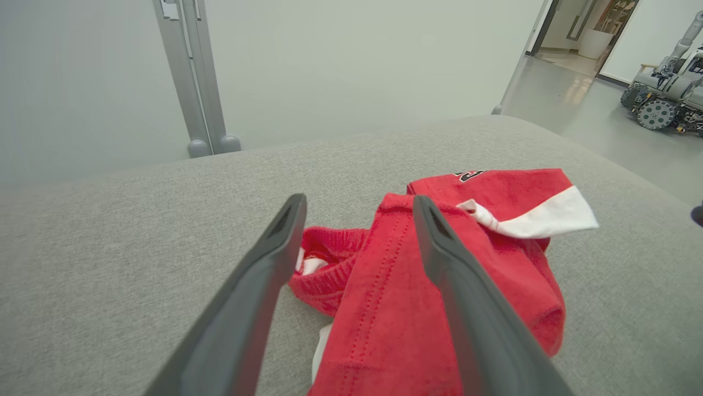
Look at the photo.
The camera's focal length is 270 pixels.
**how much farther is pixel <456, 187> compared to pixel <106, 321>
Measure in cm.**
From the viewpoint, pixel <456, 187> is farther than pixel <106, 321> by approximately 6.1 cm.

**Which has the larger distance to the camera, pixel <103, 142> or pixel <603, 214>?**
Out of pixel <103, 142> and pixel <603, 214>, the one further from the camera is pixel <103, 142>.

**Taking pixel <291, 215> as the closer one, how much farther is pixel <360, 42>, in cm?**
With pixel <291, 215> set to zero depth, pixel <360, 42> sits at 52.1 cm.

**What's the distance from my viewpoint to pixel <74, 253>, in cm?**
From the look of it, pixel <74, 253> is 18.3 cm from the camera.

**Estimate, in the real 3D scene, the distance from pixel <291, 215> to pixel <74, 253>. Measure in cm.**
Pixel <291, 215> and pixel <74, 253> are 20.7 cm apart.

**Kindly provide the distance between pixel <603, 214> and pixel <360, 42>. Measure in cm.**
The real-world distance between pixel <603, 214> and pixel <360, 42> is approximately 55.1 cm.

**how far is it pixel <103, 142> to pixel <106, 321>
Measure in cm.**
The real-world distance between pixel <103, 142> and pixel <106, 321> is approximately 49.7 cm.

